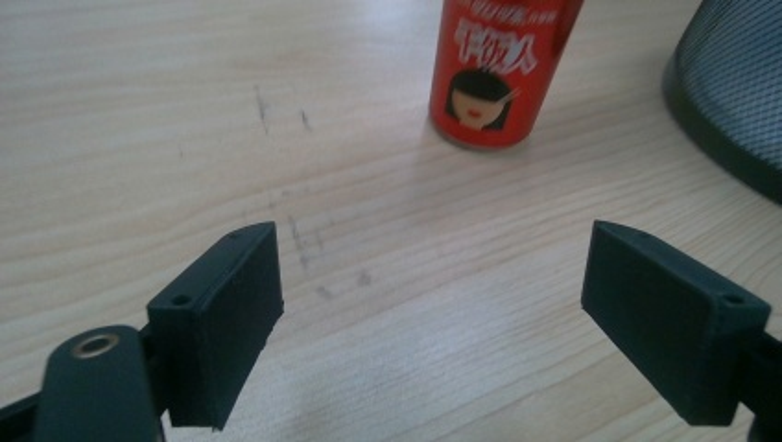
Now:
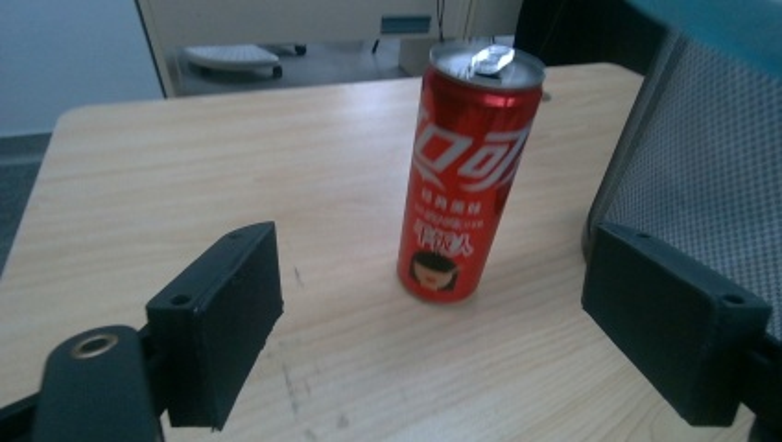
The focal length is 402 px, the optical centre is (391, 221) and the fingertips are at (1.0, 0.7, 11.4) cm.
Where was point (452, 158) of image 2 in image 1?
out of view
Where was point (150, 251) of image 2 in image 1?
[126, 94]
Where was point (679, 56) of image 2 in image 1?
out of view
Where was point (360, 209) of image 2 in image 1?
[381, 48]
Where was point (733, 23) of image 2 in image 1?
out of view
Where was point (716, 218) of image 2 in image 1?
out of view
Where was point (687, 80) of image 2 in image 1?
out of view
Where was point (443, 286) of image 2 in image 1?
[490, 123]
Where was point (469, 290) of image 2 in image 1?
[523, 130]
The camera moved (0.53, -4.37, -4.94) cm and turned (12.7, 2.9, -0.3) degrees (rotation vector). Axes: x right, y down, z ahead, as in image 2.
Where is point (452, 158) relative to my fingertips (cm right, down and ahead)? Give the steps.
Same point in image 1: out of view, so can't triangulate
Depth ≈ 19.1 cm
Right of the camera = (x − centre x) × depth / focal length = (452 − 391) × 19.1 / 402 = 2.9 cm
Down from the camera = (y − centre y) × depth / focal length = (158 − 221) × 19.1 / 402 = -3.0 cm
From the fingertips = (right, down, depth) − fingertips = (2.9, -3.0, 19.1) − (1.0, 0.7, 11.4) = (1.9, -3.7, 7.7) cm
Between the fingers? no
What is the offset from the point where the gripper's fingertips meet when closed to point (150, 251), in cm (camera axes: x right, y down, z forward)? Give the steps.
Same point in image 1: (126, 94)
Lens distortion: small
With the camera's turn undone = (126, 94) rotated by (-12.7, -2.9, 0.3) degrees = (109, 183)
Parallax in y = 183 − 251 = -68 px
Pixels from centre = 183 − 221 = -38 px
Depth = (focal length × move down − pixels from centre × move ahead) / parallax = (402 × (-4.37) − (-38) × (-4.94)) / (-68) = (-1756.74 − 187.72) / (-68) = -1944.46 / (-68) = 28.6 cm
Right of the camera ≈ -17.3 cm
Down from the camera ≈ 2.2 cm
From the fingertips = (right, down, depth) − fingertips = (-17.3, 2.2, 28.6) − (1.0, 0.7, 11.4) = (-18.3, 1.5, 17.2) cm
Between the fingers? no
